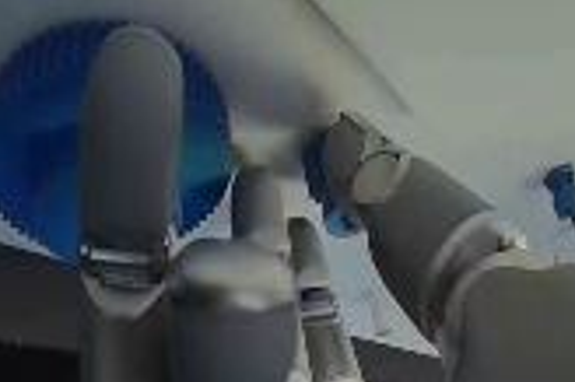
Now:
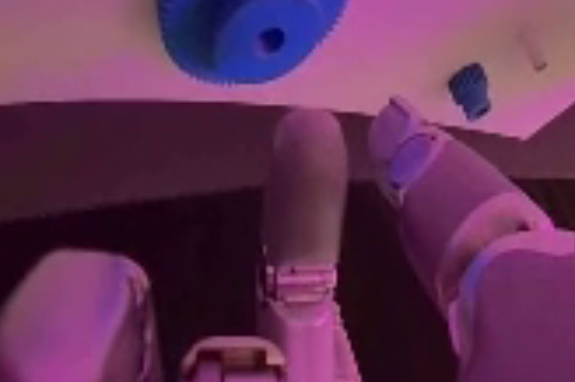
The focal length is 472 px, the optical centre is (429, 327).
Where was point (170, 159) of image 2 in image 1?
[11, 309]
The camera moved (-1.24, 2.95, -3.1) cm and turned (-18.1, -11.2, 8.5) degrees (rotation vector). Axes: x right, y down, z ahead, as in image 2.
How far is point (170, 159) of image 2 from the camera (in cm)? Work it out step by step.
Match in image 1: (11, 309)
Lens distortion: too large to triangulate
Depth by eye ≈ 18.5 cm
